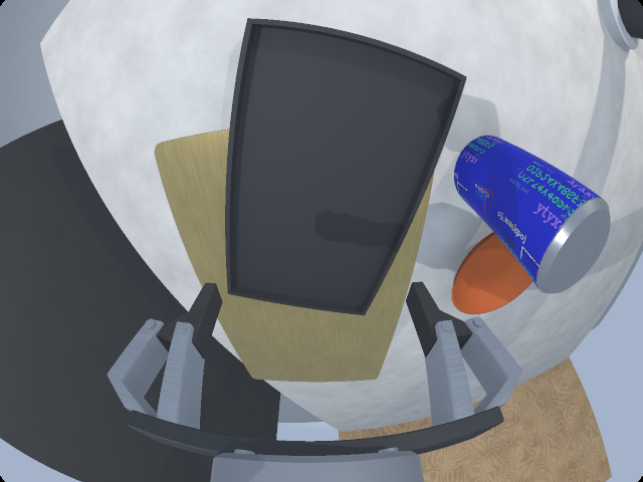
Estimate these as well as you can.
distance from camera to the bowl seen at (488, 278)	25.3 centimetres.
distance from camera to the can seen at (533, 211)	9.5 centimetres.
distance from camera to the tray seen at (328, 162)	17.8 centimetres.
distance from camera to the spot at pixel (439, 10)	10.8 centimetres.
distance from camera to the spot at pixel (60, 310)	26.0 centimetres.
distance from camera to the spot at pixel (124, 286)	43.4 centimetres.
